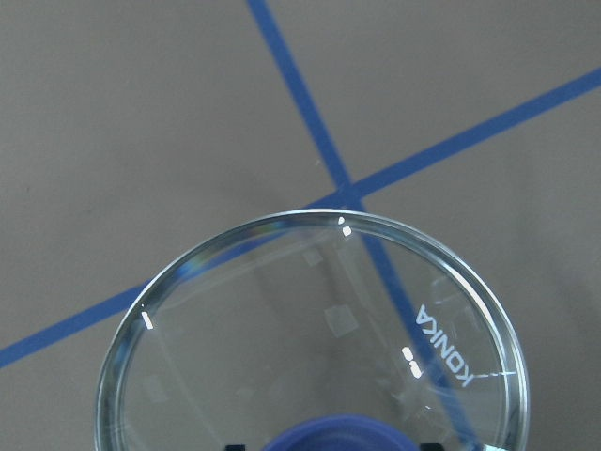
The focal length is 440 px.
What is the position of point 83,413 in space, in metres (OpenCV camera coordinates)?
(-0.134, 0.115, 0.267)

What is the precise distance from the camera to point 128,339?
202 mm

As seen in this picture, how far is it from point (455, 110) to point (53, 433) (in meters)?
0.31

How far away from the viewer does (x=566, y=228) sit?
0.865 feet

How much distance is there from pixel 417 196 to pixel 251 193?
0.10 m

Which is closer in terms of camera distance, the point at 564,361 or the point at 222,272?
the point at 222,272

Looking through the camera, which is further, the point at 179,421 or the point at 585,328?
the point at 585,328

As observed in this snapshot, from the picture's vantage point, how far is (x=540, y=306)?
10.54 inches

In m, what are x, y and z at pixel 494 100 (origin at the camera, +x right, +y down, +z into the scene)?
(0.113, -0.075, 0.255)

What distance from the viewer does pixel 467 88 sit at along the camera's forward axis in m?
0.25

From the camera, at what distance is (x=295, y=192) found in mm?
257

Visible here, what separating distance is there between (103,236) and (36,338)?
0.248ft

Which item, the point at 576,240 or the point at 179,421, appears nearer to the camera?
the point at 179,421

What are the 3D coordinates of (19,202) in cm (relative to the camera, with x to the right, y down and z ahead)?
(-16.4, -1.4, 25.3)

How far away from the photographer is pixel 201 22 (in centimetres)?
24.6

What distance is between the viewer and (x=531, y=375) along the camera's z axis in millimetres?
272

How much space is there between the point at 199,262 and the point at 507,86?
0.661 feet

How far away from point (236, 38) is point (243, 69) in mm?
17

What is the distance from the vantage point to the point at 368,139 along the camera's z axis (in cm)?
25.5

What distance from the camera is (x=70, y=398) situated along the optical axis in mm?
266

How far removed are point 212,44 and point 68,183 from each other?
0.12 metres
